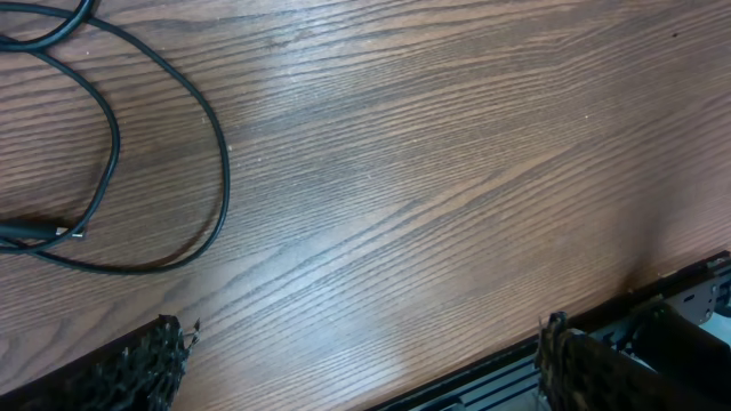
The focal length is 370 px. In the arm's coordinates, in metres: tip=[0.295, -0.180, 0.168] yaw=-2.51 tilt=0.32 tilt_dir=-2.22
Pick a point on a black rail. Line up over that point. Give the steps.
Black rail: pixel (603, 313)
Where the gripper would land: (288, 165)
Offset right in the image ≈ 0.330 m
Offset up in the image ≈ -0.188 m
Image right, in the arm's axes = (cos(yaw), sin(yaw)) = (cos(-2.51), sin(-2.51)) = (-0.807, -0.590)
Image up, in the arm's axes = (-sin(yaw), cos(yaw)) = (0.590, -0.807)
Move = offset right · image right + offset up · image up = 0.330 · (-0.807, -0.590) + (-0.188) · (0.590, -0.807) = (-0.377, -0.043) m
Goal = tip + move = (0.295, -0.180) + (-0.377, -0.043) = (-0.082, -0.223) m
Distance to move = √((-0.377)² + (-0.043)²) = 0.379 m
Lined up to begin with (within 0.02 m)? 0.379 ≥ 0.02, so no
